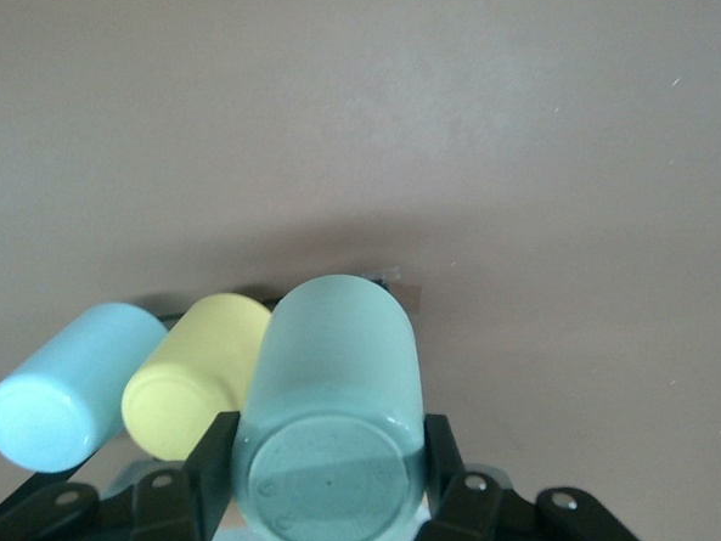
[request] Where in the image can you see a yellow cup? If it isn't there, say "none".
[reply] (201, 378)
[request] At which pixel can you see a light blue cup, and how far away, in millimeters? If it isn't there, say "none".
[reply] (66, 389), 245 mm
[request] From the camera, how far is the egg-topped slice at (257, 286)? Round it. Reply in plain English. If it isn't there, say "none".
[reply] none
